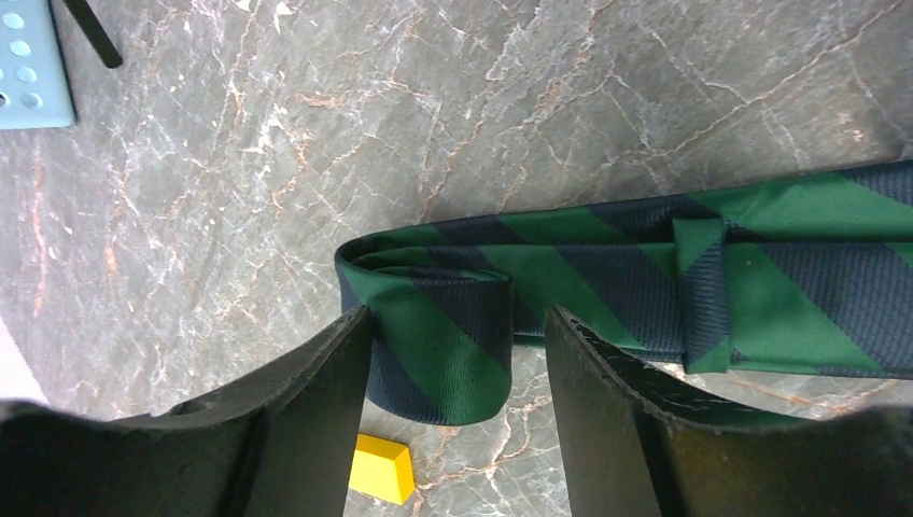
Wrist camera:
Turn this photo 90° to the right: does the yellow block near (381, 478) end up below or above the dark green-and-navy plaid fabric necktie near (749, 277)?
above
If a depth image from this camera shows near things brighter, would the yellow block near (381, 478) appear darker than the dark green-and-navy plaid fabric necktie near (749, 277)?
yes
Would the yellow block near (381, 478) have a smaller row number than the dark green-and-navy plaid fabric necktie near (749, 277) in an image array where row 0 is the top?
no
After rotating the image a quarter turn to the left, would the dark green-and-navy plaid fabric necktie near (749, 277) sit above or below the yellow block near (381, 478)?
above
